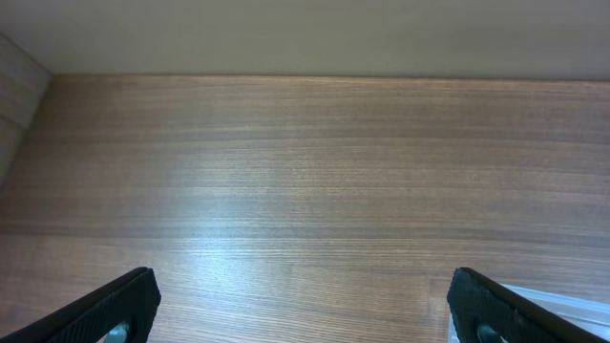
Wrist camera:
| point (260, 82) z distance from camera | 49.0cm |
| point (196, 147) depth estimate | 46.3cm |
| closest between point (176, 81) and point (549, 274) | point (549, 274) |
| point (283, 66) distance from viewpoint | 46.8cm |
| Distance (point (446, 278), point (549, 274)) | 11.4cm |
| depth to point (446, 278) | 35.9cm |
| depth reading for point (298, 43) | 41.8cm |
